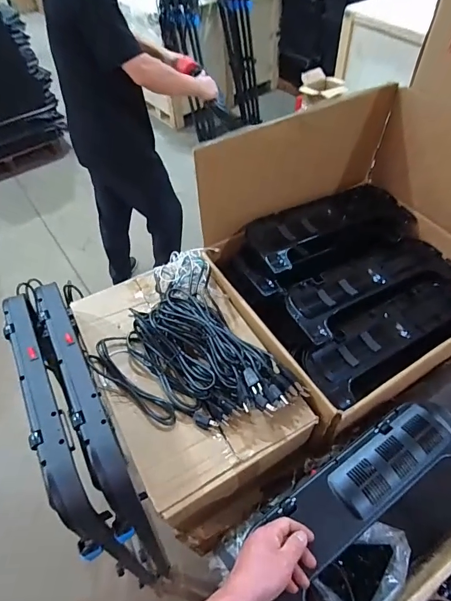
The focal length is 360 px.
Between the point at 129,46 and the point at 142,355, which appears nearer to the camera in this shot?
the point at 142,355

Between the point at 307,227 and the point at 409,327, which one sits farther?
the point at 307,227

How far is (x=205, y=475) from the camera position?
24.55 inches

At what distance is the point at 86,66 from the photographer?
1.411 metres

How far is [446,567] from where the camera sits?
0.562m

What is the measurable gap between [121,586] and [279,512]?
971 millimetres

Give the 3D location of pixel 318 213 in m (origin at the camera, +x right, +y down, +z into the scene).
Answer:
(0.245, -0.224, 0.965)

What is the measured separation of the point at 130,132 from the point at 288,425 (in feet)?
4.688

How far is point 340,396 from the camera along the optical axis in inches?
29.31

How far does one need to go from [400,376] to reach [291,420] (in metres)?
0.241

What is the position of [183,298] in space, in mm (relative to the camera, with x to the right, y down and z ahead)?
(-96, -3, 838)

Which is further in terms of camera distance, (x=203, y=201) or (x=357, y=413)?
(x=203, y=201)

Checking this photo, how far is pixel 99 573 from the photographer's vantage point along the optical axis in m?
1.232

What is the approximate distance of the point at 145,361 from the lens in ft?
2.556

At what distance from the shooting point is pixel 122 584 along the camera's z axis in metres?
1.175

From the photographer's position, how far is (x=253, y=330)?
2.628 feet

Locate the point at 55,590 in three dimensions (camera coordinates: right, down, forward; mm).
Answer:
(-714, 1219, 1436)

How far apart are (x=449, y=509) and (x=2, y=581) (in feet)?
5.744

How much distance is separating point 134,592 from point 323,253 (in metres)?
1.258

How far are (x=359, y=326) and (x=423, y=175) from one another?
0.452m

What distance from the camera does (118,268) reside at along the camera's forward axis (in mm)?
2082

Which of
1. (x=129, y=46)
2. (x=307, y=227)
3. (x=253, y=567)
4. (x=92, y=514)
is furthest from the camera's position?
(x=129, y=46)

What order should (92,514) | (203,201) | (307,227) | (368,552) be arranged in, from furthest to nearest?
1. (307,227)
2. (203,201)
3. (368,552)
4. (92,514)
